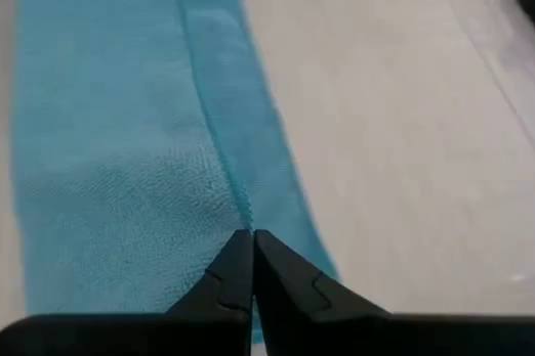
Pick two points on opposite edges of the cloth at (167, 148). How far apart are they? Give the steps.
Physical span ≈ 17.4 cm
Endpoints: (13, 164), (282, 137)
Span in pixels = √((282 - 13)² + (164 - 137)²) = 270 px
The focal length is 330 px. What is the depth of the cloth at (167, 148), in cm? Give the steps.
Depth = focal length × physical span / span in pixels = 330 × 17.4 / 270 = 21.3 cm
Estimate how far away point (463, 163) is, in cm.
24.5
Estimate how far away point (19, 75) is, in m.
0.223
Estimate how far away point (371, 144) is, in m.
0.243
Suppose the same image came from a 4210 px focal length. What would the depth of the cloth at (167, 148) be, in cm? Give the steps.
Depth = focal length × physical span / span in pixels = 4210 × 17.4 / 270 = 271.3 cm
